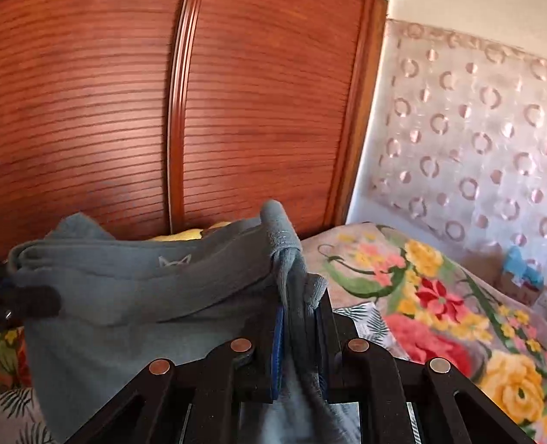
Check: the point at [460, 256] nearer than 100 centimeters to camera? No
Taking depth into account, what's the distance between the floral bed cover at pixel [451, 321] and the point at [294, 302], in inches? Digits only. 32.9
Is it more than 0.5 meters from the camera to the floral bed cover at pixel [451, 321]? Yes
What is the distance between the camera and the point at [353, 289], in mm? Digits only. 790
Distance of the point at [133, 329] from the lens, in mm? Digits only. 148
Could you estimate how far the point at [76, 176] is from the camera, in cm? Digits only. 55.5
